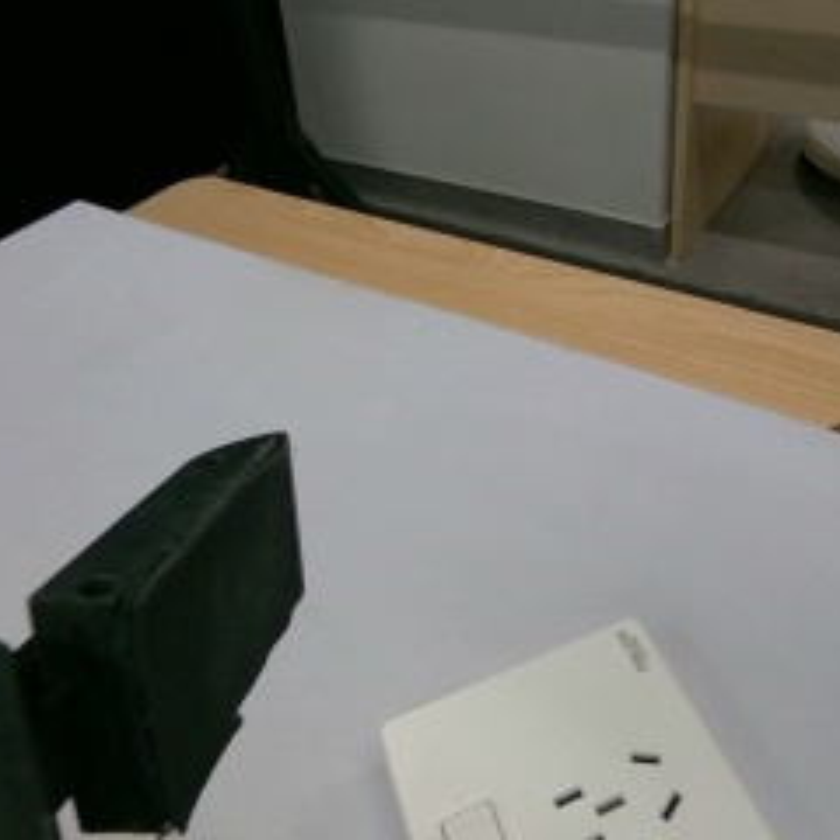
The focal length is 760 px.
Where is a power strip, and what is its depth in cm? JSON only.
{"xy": [561, 754], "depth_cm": 20.8}
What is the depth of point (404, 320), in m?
0.408
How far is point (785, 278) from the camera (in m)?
1.509
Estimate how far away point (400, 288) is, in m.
0.462
